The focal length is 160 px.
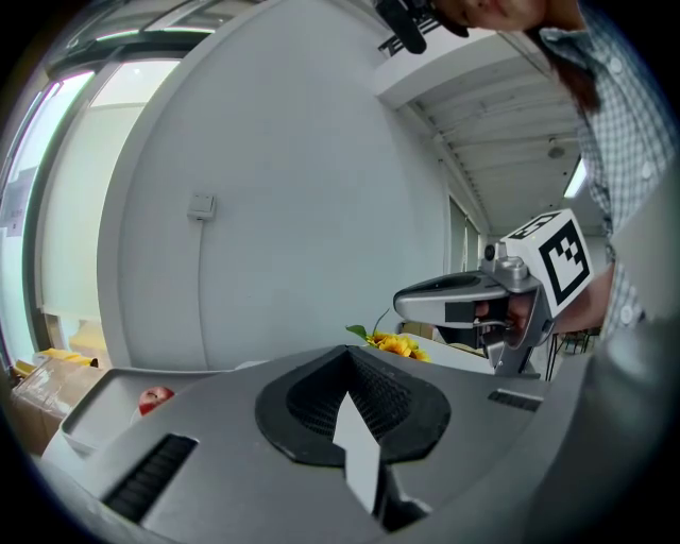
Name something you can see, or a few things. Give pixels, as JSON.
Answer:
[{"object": "apple", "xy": [155, 400]}]

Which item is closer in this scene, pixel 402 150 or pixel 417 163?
pixel 402 150

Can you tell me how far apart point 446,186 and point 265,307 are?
204.3 centimetres

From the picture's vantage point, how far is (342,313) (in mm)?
746

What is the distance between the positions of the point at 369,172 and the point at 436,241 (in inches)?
37.84

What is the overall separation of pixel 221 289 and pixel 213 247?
14.0 centimetres

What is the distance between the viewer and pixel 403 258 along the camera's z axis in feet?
3.366

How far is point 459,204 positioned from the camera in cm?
230.4

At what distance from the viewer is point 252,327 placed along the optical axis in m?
0.510

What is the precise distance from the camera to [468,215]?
258.0cm

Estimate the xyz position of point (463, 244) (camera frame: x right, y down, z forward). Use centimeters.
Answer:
(238.5, -48.8, 268.8)

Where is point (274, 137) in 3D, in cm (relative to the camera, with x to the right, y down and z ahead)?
(-26.5, -52.3, 50.0)

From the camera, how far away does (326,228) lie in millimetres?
672

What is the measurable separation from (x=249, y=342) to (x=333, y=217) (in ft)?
1.981

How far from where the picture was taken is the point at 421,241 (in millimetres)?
1177

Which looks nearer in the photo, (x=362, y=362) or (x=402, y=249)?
(x=362, y=362)

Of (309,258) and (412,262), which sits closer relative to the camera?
(309,258)

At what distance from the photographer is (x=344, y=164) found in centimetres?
70.5
